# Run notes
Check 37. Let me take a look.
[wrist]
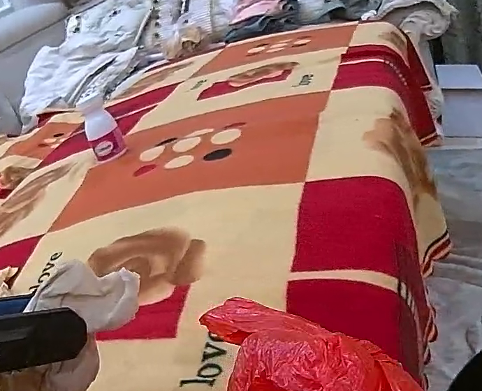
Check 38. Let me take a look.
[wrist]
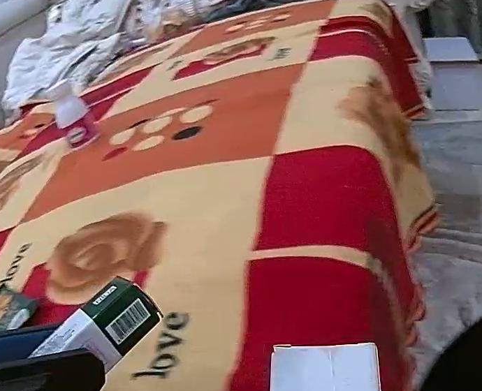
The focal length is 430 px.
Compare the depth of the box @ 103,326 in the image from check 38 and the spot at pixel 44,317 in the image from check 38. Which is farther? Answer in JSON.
{"result": "spot at pixel 44,317 in the image from check 38"}
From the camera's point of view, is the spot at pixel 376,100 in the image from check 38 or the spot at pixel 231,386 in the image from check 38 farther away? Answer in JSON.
{"result": "spot at pixel 376,100 in the image from check 38"}
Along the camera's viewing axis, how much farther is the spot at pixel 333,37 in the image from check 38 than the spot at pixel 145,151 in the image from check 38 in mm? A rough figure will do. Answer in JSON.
{"result_mm": 157}
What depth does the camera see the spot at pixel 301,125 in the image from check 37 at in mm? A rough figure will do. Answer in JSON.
{"result_mm": 516}
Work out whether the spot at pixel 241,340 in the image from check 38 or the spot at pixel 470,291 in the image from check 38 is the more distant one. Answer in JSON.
{"result": "spot at pixel 470,291 in the image from check 38"}
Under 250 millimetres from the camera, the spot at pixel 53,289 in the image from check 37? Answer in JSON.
{"result": true}
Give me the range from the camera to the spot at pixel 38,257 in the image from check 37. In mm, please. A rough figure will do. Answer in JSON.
{"result_mm": 470}
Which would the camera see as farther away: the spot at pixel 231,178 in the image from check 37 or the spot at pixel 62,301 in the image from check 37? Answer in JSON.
{"result": "spot at pixel 231,178 in the image from check 37"}
